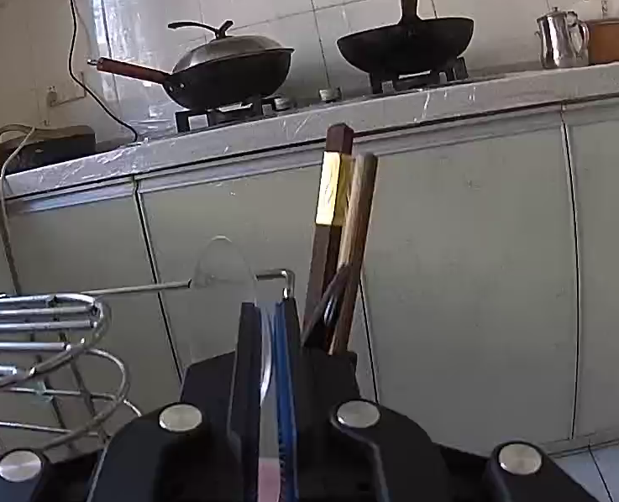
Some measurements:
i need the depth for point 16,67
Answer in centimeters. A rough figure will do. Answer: 150 cm
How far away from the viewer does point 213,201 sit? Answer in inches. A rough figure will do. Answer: 36 in
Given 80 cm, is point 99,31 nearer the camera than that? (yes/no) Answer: No
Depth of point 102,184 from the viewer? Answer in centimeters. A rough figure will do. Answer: 94 cm
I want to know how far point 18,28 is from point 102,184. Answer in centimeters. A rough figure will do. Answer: 102 cm
